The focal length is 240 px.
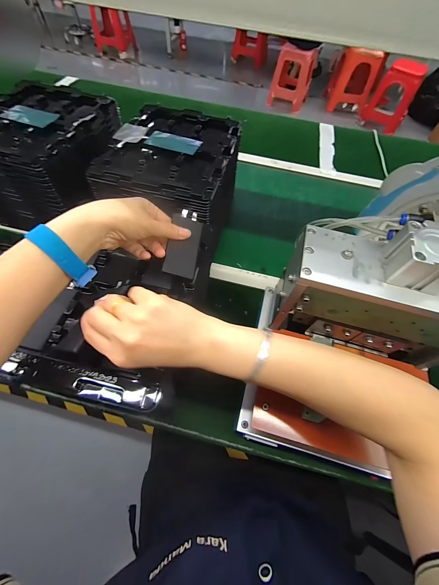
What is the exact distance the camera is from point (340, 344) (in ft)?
1.173

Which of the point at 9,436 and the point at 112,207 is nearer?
the point at 112,207

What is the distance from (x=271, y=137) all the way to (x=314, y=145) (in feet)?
0.481

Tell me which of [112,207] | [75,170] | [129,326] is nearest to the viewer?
[129,326]

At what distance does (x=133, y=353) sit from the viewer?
0.202 metres

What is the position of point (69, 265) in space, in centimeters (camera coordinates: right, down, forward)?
(-14.6, -2.6, 23.6)

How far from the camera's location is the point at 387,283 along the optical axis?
0.833 ft

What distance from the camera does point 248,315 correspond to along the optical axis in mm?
497

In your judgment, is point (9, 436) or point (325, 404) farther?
point (9, 436)

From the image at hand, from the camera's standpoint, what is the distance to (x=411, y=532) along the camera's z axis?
0.639ft

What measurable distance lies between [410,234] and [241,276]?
1.087 ft

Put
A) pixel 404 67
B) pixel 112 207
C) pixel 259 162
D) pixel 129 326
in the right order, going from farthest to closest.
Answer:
pixel 404 67
pixel 259 162
pixel 112 207
pixel 129 326

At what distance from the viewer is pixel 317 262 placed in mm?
265

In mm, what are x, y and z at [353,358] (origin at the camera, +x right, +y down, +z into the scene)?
(128, 63, 233)

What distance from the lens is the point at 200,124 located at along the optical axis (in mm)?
502

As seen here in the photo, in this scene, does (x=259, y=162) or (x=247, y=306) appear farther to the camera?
(x=259, y=162)

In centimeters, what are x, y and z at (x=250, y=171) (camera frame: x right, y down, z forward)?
(9.2, -35.5, 71.8)

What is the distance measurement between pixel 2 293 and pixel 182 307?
15.1cm

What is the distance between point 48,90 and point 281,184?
0.591 metres

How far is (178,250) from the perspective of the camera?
1.051 ft

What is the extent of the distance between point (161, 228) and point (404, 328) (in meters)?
0.310

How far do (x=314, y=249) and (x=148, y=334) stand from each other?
0.197 meters

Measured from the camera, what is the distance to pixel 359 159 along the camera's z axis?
2.666ft
